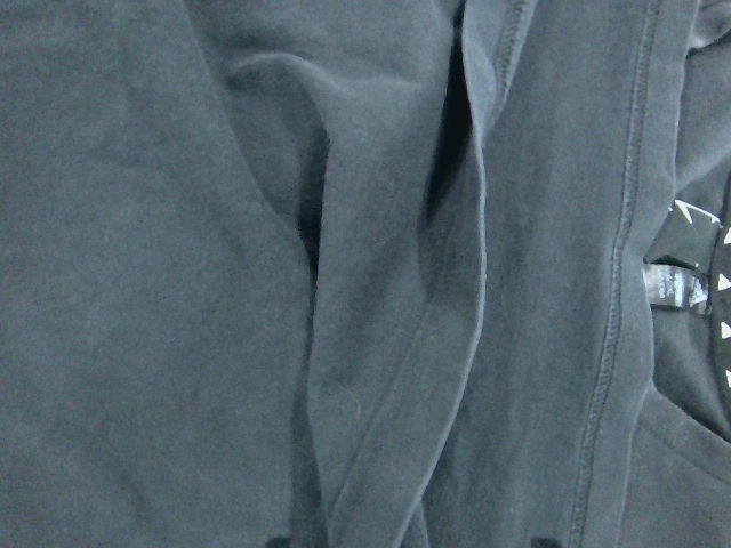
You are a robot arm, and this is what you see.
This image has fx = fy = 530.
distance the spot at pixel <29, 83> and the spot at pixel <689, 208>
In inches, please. 9.6 inches
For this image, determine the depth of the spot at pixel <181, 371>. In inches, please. 6.9 inches
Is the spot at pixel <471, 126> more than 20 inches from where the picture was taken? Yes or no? no
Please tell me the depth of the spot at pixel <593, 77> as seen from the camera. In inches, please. 8.1 inches
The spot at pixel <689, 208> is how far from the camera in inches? 8.3 inches
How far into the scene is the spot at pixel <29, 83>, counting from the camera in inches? 6.7 inches
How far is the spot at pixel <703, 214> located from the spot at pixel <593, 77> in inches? 2.8 inches
